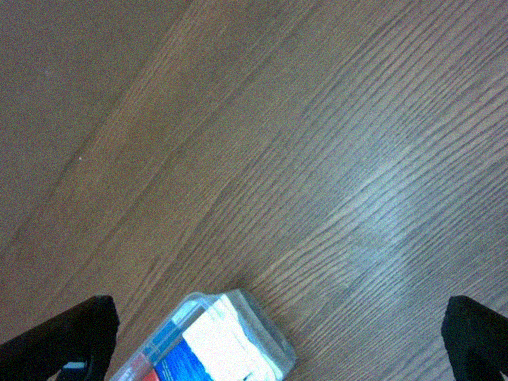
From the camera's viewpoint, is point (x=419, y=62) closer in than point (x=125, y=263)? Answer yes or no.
yes

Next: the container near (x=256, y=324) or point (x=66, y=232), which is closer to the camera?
the container near (x=256, y=324)

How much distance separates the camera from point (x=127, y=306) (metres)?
0.537 meters

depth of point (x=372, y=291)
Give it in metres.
0.365 meters

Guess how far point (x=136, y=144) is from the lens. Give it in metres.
0.548 meters

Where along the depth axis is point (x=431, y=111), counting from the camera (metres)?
0.346 meters

